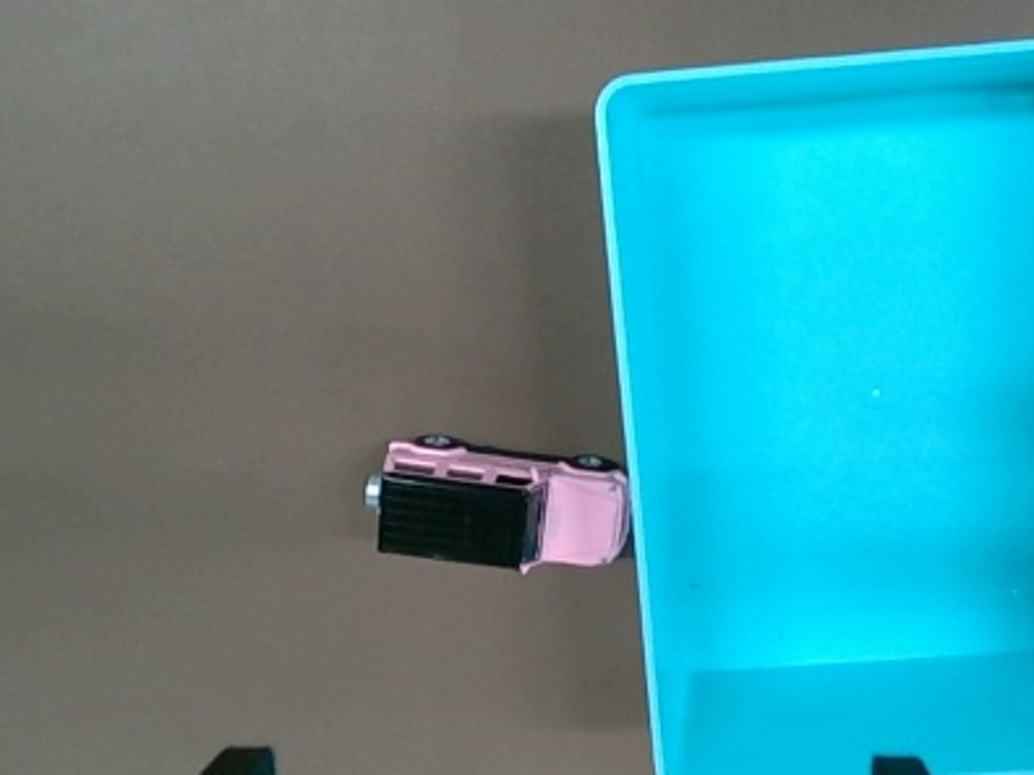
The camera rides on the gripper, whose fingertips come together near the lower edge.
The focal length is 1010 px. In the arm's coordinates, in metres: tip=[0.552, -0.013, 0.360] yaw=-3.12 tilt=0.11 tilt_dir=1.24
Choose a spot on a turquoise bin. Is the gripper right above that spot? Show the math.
Turquoise bin: at (638, 429)
Spot straight below the gripper: (642, 397)
Offset right in the image ≈ -0.002 m
Offset up in the image ≈ -0.013 m
Image right, in the arm's axes = (cos(yaw), sin(yaw)) = (cos(-3.12), sin(-3.12)) = (-1.000, -0.022)
Image up, in the arm's axes = (-sin(yaw), cos(yaw)) = (0.022, -1.000)
Move = offset right × image right + offset up × image up = -0.002 × (-1.000, -0.022) + (-0.013) × (0.022, -1.000) = (0.002, 0.013) m
Target = tip + move = (0.552, -0.013) + (0.002, 0.013) = (0.554, 0.000) m
Length of the move = √(0.002² + 0.013²) = 0.013 m
Lined up (within 0.02 m)? 0.013 < 0.02, so yes
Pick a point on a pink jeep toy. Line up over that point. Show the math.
Pink jeep toy: at (500, 512)
Spot straight below the gripper: (642, 397)
Offset right in the image ≈ -0.071 m
Offset up in the image ≈ -0.064 m
Image right, in the arm's axes = (cos(yaw), sin(yaw)) = (cos(-3.12), sin(-3.12)) = (-1.000, -0.022)
Image up, in the arm's axes = (-sin(yaw), cos(yaw)) = (0.022, -1.000)
Move = offset right × image right + offset up × image up = -0.071 × (-1.000, -0.022) + (-0.064) × (0.022, -1.000) = (0.070, 0.066) m
Target = tip + move = (0.552, -0.013) + (0.070, 0.066) = (0.622, 0.053) m
Length of the move = √(0.070² + 0.066²) = 0.096 m
Already lined up (within 0.02 m)? 0.096 ≥ 0.02, so no
